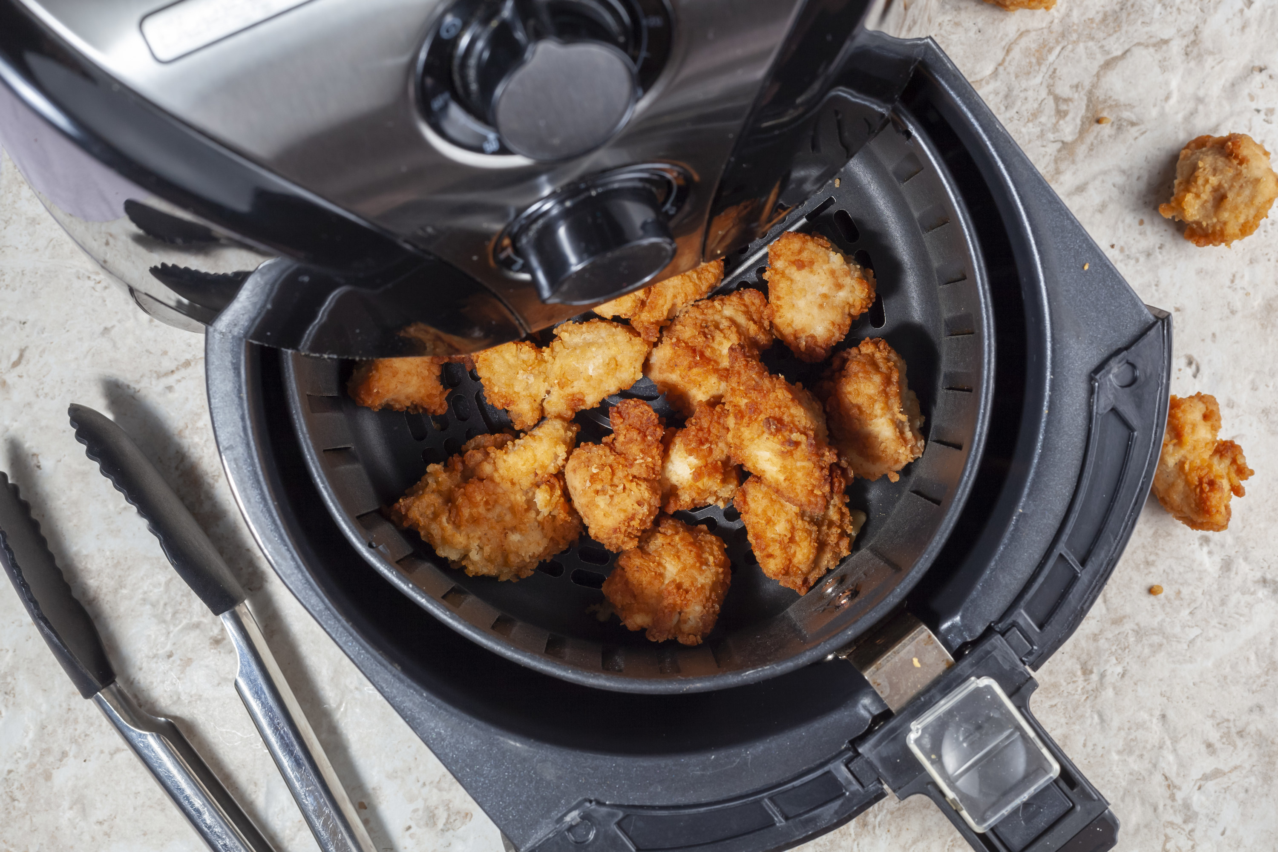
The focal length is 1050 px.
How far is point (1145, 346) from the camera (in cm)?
31.1
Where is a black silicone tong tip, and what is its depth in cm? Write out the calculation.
Location: (159, 507)
Edges: (77, 405), (233, 604)
Size in the image = √((233 - 77)² + (604 - 405)²) = 253 px
Real size ≈ 8.9 cm
Distance from the camera = focal length · real size / size in the image = 1050 · 8.9 / 253 = 36.9 cm
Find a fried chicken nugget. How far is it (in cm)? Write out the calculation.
Location: (497, 502)
Edges: (400, 525), (561, 474)
Size in the image = √((561 - 400)² + (525 - 474)²) = 169 px
Real size ≈ 5.6 cm
Distance from the camera = focal length · real size / size in the image = 1050 · 5.6 / 169 = 34.8 cm
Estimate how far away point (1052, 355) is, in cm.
31.4
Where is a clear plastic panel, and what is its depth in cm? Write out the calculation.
Location: (982, 752)
Edges: (941, 701), (1021, 801)
Size in the image = √((1021 - 941)² + (801 - 701)²) = 128 px
Real size ≈ 3.6 cm
Distance from the camera = focal length · real size / size in the image = 1050 · 3.6 / 128 = 29.5 cm
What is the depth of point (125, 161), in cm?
21.8
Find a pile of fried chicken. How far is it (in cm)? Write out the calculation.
Location: (661, 459)
Edges: (392, 508), (906, 386)
Size in the image = √((906 - 392)² + (508 - 386)²) = 528 px
Real size ≈ 17.6 cm
Distance from the camera = focal length · real size / size in the image = 1050 · 17.6 / 528 = 35.0 cm
